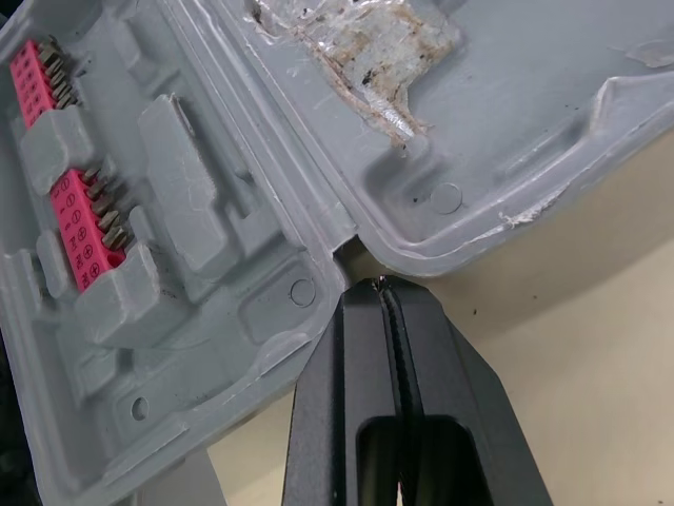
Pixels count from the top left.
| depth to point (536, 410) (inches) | 3.6 |
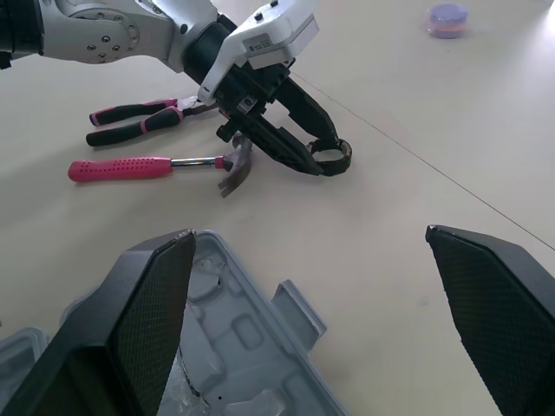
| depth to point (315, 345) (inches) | 8.5 |
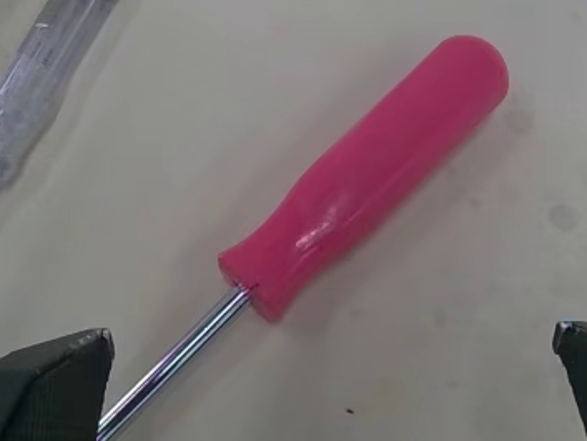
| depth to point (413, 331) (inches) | 5.9 |
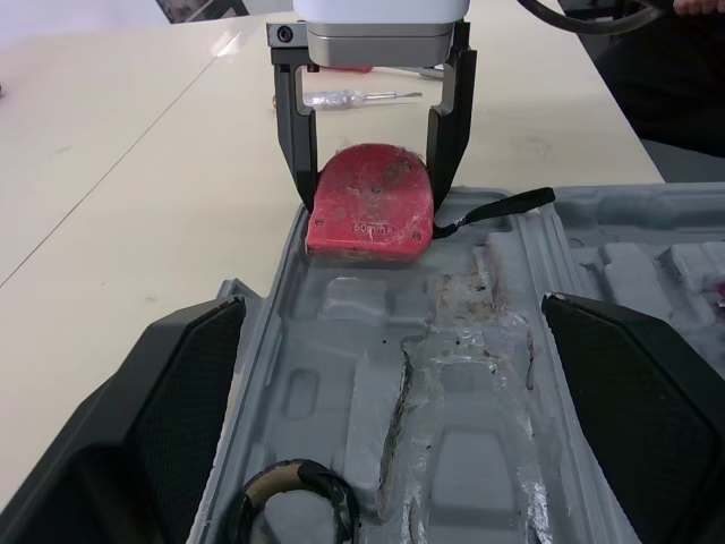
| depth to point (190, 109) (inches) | 16.8 |
